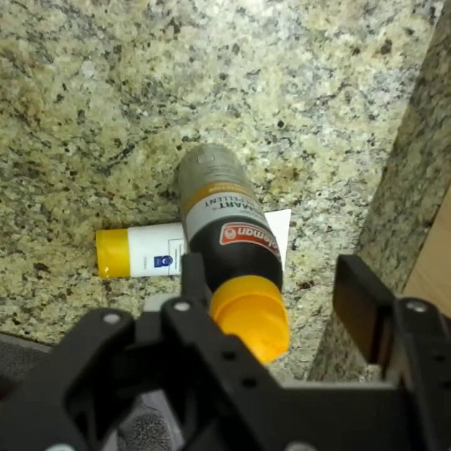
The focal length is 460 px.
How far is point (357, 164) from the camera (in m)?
0.37
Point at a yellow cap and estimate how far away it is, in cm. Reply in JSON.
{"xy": [247, 307], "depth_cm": 18.8}
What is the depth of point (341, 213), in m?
0.39
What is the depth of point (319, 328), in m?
0.45
